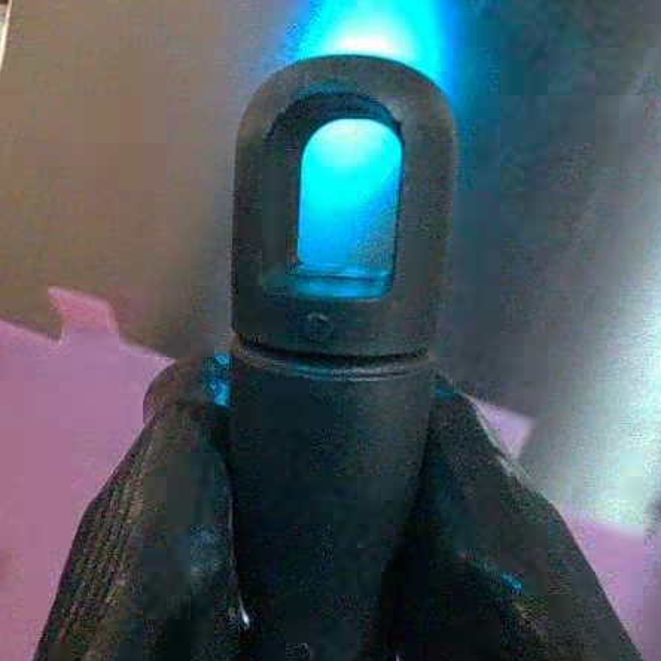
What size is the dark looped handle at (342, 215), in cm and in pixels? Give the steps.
Actual span: about 3.0 cm
Edges: (336, 355), (350, 56)
Apparent span = sqrt((350 - 336)^2 + (355 - 56)^2) = 299 px
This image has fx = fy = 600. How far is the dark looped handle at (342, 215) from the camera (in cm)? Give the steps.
Distance from the camera = focal length * actual span / apparent span = 600 * 3.0 / 299 = 6.0 cm
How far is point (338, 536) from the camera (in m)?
0.064
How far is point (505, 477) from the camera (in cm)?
6.3
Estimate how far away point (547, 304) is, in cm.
25.9
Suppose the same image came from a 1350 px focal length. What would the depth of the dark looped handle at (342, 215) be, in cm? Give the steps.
Distance from the camera = focal length * actual span / apparent span = 1350 * 3.0 / 299 = 13.5 cm
